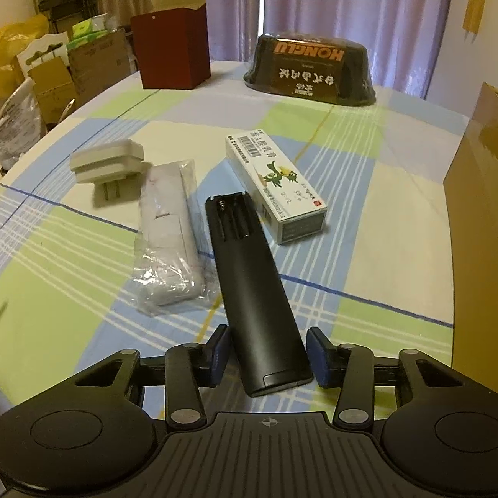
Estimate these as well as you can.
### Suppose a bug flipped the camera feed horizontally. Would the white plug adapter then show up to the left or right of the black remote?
right

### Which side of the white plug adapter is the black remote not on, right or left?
left

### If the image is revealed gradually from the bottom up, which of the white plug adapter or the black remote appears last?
the white plug adapter

